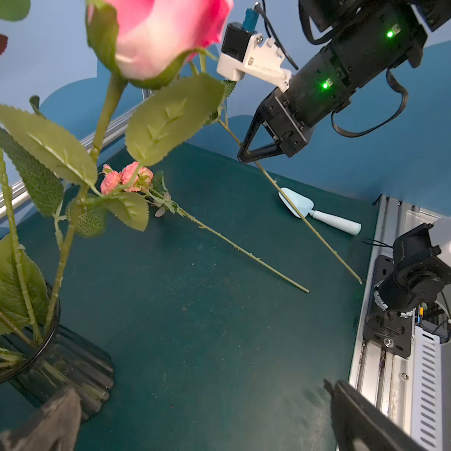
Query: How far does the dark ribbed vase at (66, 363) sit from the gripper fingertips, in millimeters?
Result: 243 millimeters
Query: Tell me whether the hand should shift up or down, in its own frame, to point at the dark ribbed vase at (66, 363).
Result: down
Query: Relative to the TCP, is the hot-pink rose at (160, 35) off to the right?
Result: no
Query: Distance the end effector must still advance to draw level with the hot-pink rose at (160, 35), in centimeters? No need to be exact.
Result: 4 centimeters
